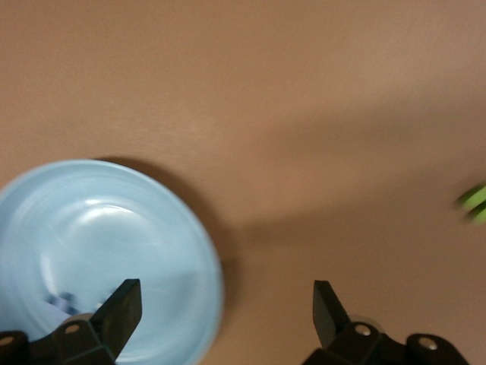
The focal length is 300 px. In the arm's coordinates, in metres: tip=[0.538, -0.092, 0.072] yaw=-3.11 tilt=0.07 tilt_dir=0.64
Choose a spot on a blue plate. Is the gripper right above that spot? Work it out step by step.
Blue plate: pixel (86, 224)
Where the gripper would land: (238, 248)
Error right in the image ≈ -0.126 m
Error up in the image ≈ 0.022 m
Image right, in the arm's axes = (cos(yaw), sin(yaw)) = (cos(-3.11), sin(-3.11)) = (-1.000, -0.032)
Image up, in the arm's axes = (-sin(yaw), cos(yaw)) = (0.032, -1.000)
Move = error right * image right + error up * image up = -0.126 * (-1.000, -0.032) + 0.022 * (0.032, -1.000) = (0.127, -0.018) m
New position = tip + move = (0.538, -0.092) + (0.127, -0.018) = (0.665, -0.110) m
Distance to move = sqrt(0.127^2 + (-0.018)^2) = 0.128 m
Lined up (within 0.02 m)? 0.128 >= 0.02, so no
